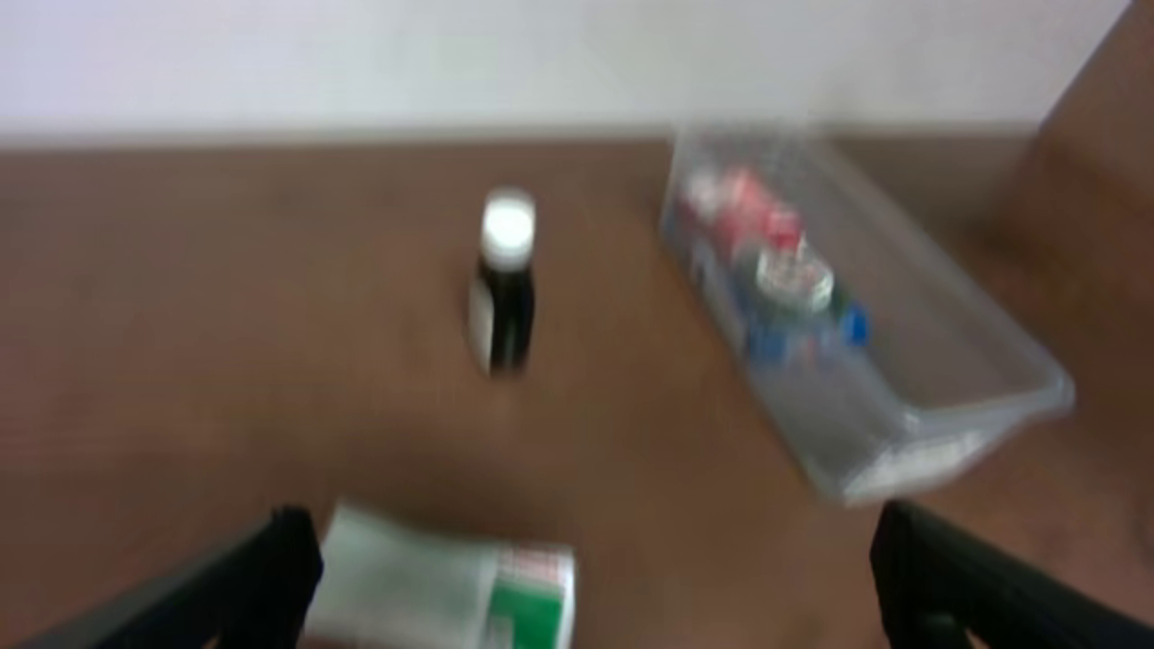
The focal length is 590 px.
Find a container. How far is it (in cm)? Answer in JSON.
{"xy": [895, 404], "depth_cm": 30.4}
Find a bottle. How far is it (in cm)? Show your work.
Position in the image: (502, 282)
Opposite edges: (474, 279), (532, 284)
Apparent span = sqrt((532 - 474)^2 + (284 - 279)^2) = 58 px
Actual span: about 3.4 cm
Depth = focal length * actual span / apparent span = 590 * 3.4 / 58 = 34.6 cm
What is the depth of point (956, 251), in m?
0.599
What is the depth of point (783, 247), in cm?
44.9
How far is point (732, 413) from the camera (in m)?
0.400
